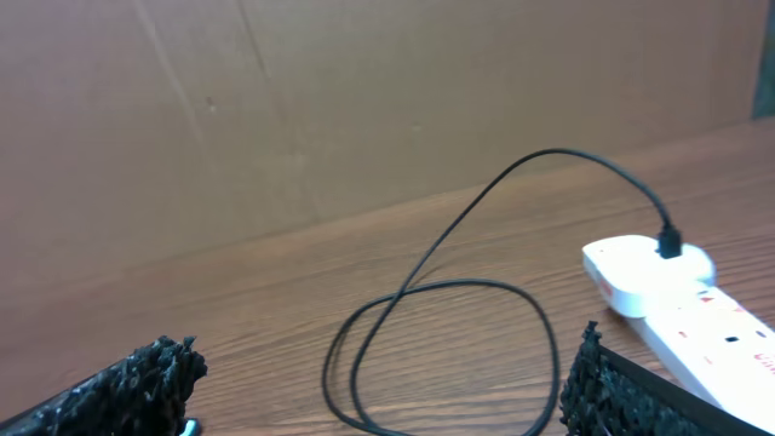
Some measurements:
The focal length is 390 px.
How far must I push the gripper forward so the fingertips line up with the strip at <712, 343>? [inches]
approximately 4.8 inches
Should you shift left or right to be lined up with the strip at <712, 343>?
right
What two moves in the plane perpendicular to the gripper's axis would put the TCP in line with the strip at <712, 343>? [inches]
right 8.2 inches; down 4.1 inches
